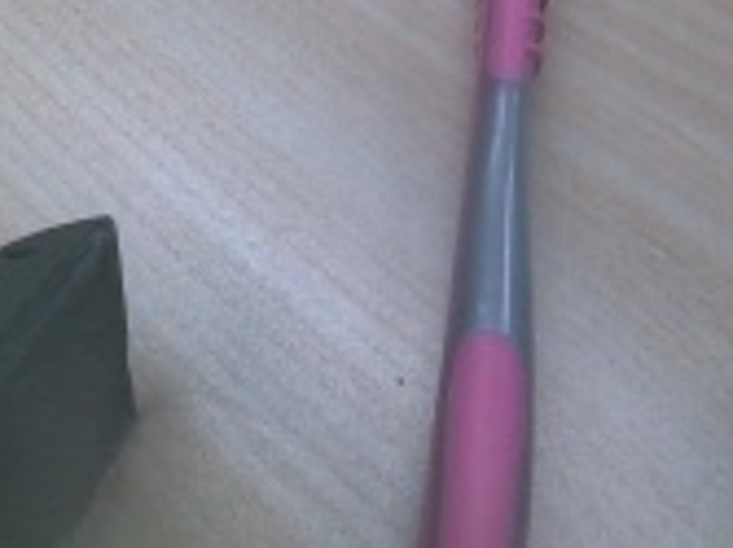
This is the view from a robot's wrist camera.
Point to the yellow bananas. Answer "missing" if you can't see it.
missing
